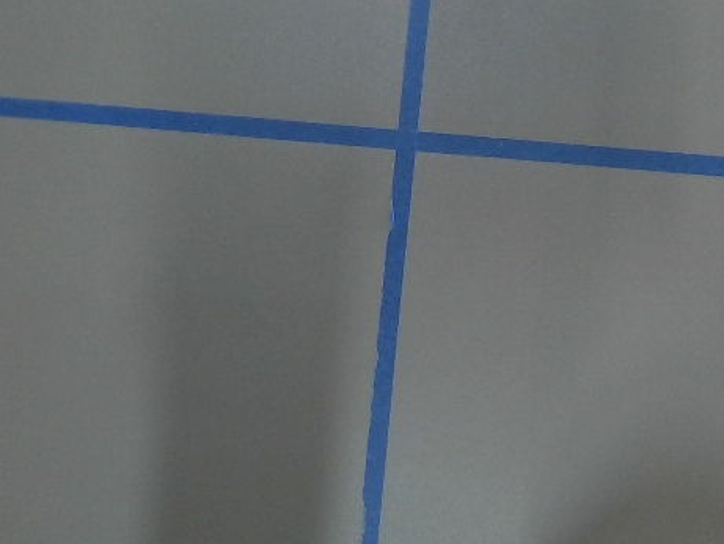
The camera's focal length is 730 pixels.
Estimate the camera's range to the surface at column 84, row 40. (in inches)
The camera is separated from the surface at column 84, row 40 by 15.2 in.
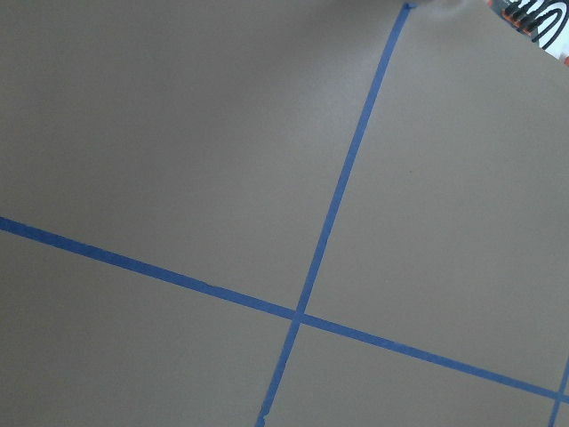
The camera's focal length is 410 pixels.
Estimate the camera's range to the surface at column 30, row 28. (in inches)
The camera is separated from the surface at column 30, row 28 by 13.1 in.
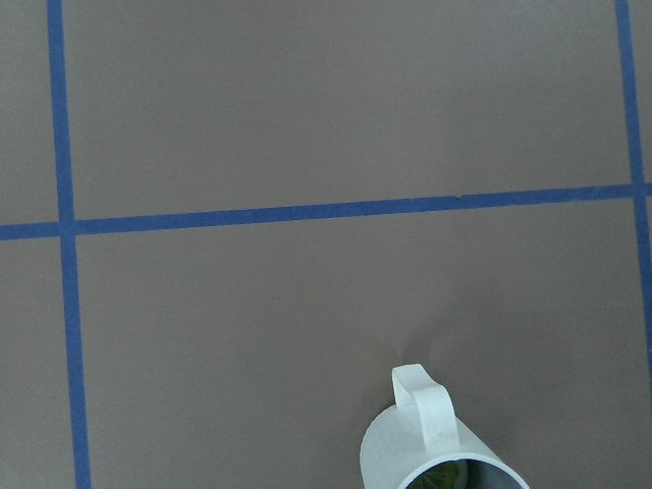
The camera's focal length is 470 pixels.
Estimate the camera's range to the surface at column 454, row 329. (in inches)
The camera is separated from the surface at column 454, row 329 by 13.0 in.
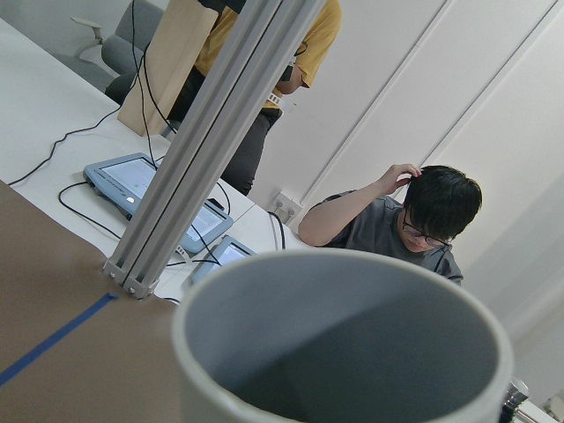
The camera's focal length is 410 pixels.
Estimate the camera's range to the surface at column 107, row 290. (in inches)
The camera is separated from the surface at column 107, row 290 by 20.4 in.
